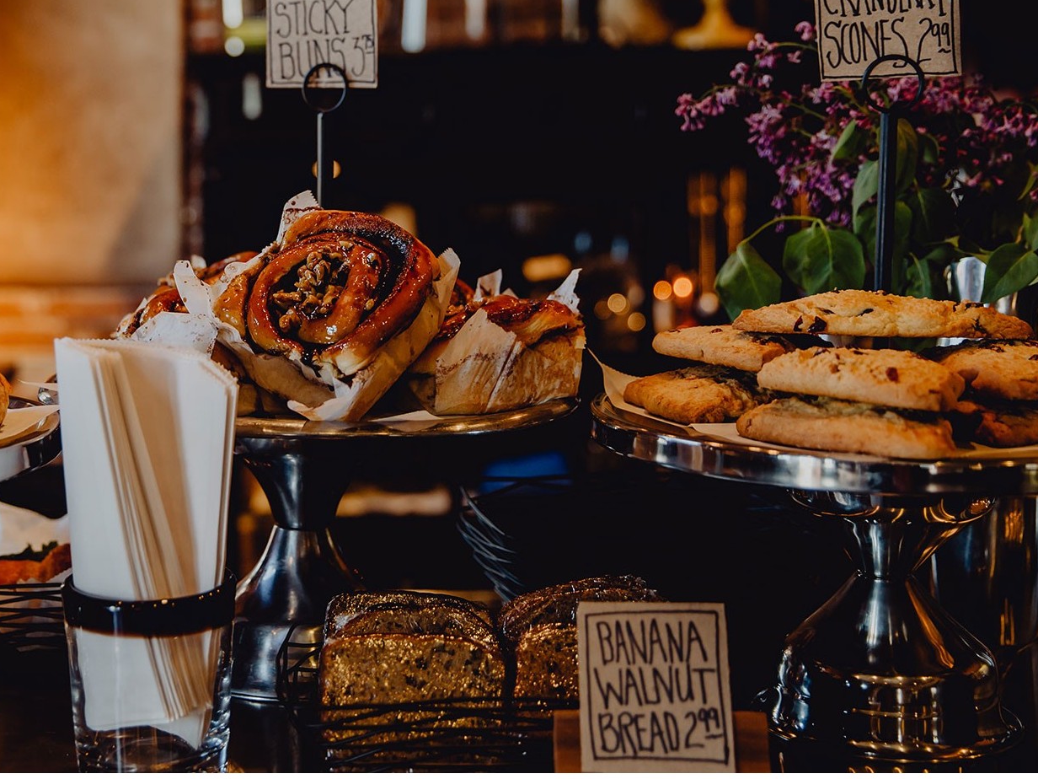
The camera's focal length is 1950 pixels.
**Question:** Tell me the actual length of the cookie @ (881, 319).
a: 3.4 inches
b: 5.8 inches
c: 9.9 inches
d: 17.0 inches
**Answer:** b

